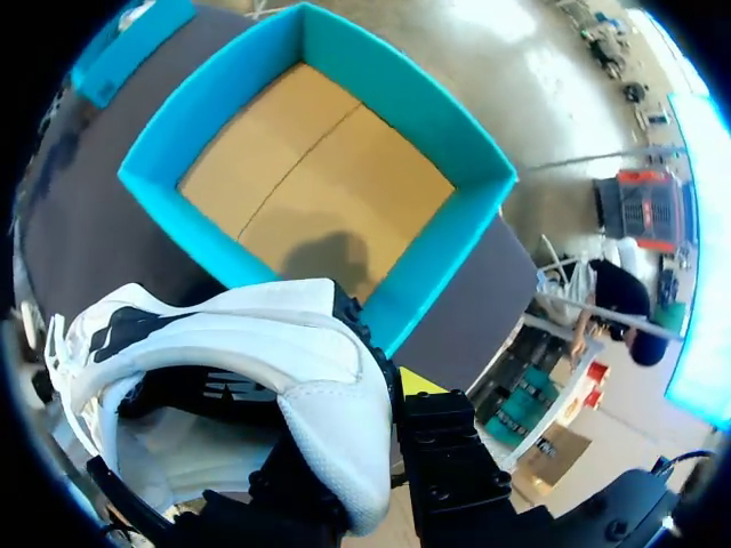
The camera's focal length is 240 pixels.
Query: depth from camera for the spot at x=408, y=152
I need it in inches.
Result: 13 in
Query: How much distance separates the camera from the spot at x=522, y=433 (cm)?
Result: 103 cm
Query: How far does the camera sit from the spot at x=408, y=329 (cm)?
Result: 24 cm
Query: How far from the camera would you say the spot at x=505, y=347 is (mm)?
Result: 1345 mm
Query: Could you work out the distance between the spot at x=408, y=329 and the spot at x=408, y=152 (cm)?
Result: 27 cm
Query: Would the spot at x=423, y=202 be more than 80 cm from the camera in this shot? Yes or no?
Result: no
